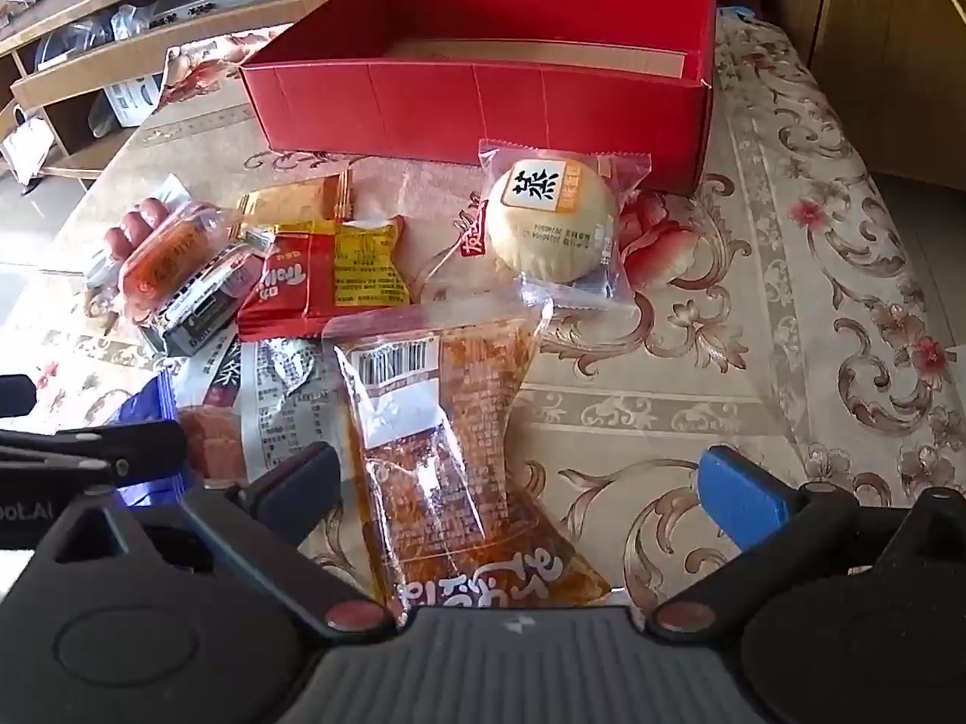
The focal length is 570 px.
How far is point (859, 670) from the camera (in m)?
0.04
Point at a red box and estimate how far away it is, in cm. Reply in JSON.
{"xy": [432, 62], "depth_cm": 26.6}
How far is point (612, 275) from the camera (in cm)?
22.1
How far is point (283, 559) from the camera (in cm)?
6.6
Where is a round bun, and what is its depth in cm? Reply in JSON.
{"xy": [550, 229], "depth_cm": 22.4}
